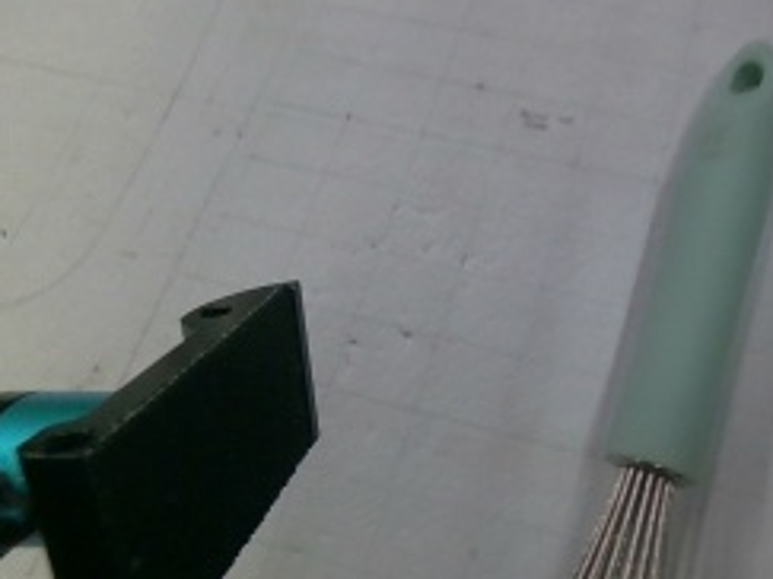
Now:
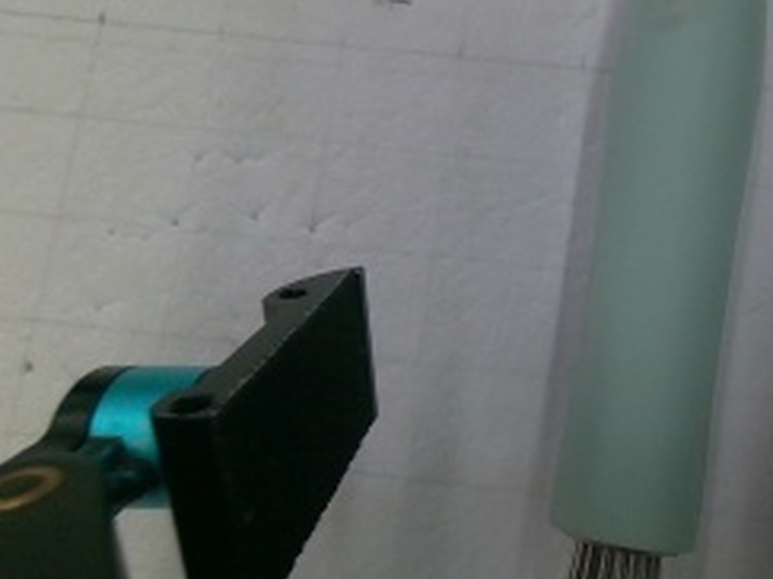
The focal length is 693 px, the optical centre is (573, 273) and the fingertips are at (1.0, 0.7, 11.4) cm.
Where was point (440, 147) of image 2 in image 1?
[555, 220]
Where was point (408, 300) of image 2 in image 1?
[521, 315]
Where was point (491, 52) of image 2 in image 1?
[596, 165]
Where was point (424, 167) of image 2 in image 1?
[542, 231]
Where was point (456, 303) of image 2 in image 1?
[552, 321]
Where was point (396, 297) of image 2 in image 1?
[513, 312]
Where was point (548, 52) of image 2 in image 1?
[633, 169]
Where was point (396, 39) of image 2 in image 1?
[534, 149]
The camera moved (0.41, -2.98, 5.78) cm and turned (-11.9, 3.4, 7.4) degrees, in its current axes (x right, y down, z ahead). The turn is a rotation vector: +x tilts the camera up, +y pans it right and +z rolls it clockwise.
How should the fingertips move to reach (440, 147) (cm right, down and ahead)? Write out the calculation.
In image 1: (555, 220)
Lens distortion: small
Without the rotation = (555, 220) rotated by (11.9, -3.4, -7.4) degrees = (496, 76)
Parallax in y = 76 - 147 = -71 px
Pixels from centre = 76 - 273 = -197 px
Depth = (focal length * move down - pixels from centre * move ahead) / parallax = (693 * (-2.98) - (-197) * 5.78) / (-71) = (-2065.14 - (-1138.66)) / (-71) = -926.48 / (-71) = 13.0 cm
Right of the camera = (x - centre x) * depth / focal length = (440 - 573) * 13.0 / 693 = -2.5 cm
Down from the camera = (y - centre y) * depth / focal length = (147 - 273) * 13.0 / 693 = -2.4 cm
Offset = (right, down, depth) - fingertips = (-2.5, -2.4, 13.0) - (1.0, 0.7, 11.4) = (-3.5, -3.1, 1.6) cm
Between the fingers? no
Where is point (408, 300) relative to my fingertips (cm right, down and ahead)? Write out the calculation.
In image 1: (521, 315)
Lens distortion: small
Without the rotation = (521, 315) rotated by (11.9, -3.4, -7.4) degrees = (475, 180)
Parallax in y = 180 - 300 = -120 px
Pixels from centre = 180 - 273 = -93 px
Depth = (focal length * move down - pixels from centre * move ahead) / parallax = (693 * (-2.98) - (-93) * 5.78) / (-120) = (-2065.14 - (-537.54)) / (-120) = -1527.6 / (-120) = 12.7 cm
Right of the camera = (x - centre x) * depth / focal length = (408 - 573) * 12.7 / 693 = -3.0 cm
Down from the camera = (y - centre y) * depth / focal length = (300 - 273) * 12.7 / 693 = 0.5 cm
Offset = (right, down, depth) - fingertips = (-3.0, 0.5, 12.7) - (1.0, 0.7, 11.4) = (-4.0, -0.2, 1.3) cm
Between the fingers? maybe
